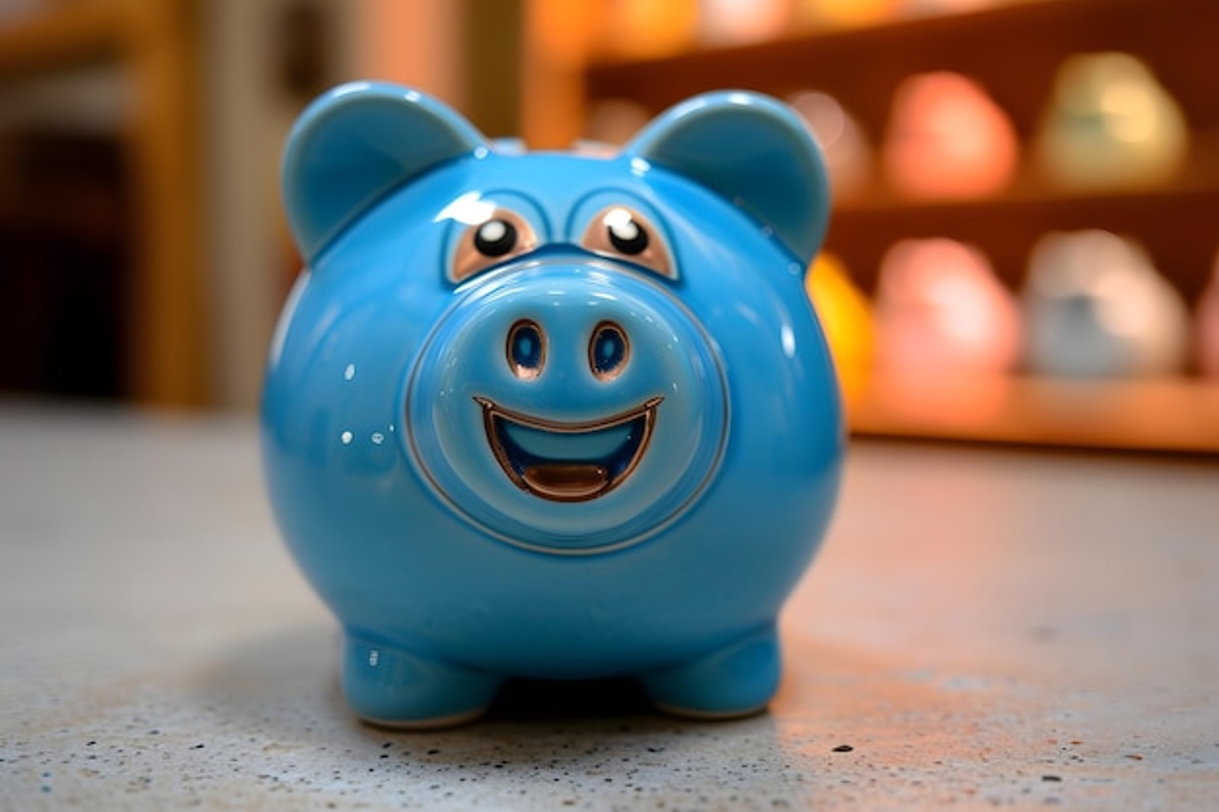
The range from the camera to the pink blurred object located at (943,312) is four feet.
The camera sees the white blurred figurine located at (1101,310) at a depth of four feet.
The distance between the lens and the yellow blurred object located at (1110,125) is four feet.
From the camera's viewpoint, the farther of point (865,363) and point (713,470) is point (865,363).
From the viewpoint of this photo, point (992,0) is four feet away.
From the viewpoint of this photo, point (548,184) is two feet away.
